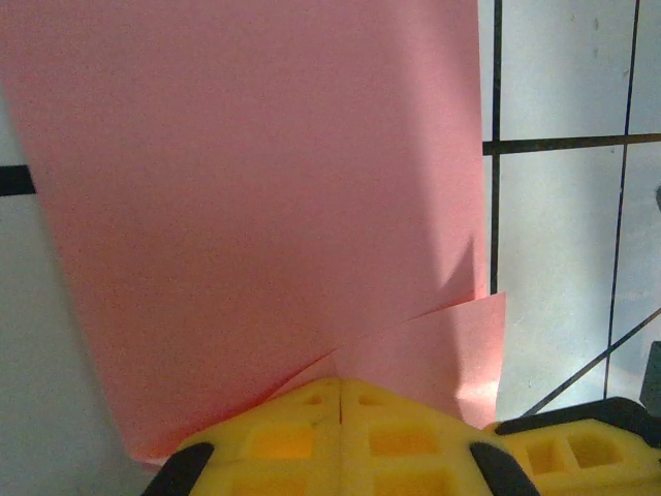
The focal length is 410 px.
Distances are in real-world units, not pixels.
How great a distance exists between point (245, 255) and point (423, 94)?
0.195 ft

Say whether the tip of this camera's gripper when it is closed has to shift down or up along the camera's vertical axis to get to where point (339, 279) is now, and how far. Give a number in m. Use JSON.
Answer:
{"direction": "up", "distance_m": 0.028}

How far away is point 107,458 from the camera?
0.221 feet

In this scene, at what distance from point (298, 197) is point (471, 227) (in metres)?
0.06

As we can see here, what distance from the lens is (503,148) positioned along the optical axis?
123 mm

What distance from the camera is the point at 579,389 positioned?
183mm

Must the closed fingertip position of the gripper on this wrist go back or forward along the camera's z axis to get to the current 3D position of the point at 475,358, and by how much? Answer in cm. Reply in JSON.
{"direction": "forward", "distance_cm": 3.3}

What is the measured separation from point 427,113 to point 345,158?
0.03 meters

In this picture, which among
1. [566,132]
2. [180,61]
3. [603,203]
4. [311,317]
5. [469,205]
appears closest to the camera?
[180,61]

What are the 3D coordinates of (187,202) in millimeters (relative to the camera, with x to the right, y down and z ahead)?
(-24, -8, 69)

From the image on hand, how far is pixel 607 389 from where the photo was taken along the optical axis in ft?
0.67

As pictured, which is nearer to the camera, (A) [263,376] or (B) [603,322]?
(A) [263,376]

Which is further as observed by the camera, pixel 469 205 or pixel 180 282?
pixel 469 205

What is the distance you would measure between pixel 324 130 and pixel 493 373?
0.323 ft

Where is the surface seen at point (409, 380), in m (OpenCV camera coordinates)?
(0.022, 0.035, 0.110)

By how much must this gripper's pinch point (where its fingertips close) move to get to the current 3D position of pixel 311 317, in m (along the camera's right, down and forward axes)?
(-0.005, -0.020, -0.005)

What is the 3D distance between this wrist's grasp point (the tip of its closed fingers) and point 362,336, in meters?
0.02

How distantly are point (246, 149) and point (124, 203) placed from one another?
0.02 meters

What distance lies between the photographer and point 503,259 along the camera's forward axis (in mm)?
131

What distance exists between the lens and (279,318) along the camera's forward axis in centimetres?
8.3

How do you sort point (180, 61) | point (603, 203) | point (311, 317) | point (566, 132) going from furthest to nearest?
point (603, 203) → point (566, 132) → point (311, 317) → point (180, 61)

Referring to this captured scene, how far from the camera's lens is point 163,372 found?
71 mm

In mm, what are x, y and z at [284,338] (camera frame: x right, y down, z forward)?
(-9, 18, 85)

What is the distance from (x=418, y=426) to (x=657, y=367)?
0.340ft

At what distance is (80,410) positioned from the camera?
64 mm

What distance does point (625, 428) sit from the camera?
10.4 centimetres

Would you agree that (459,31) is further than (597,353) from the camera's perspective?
No
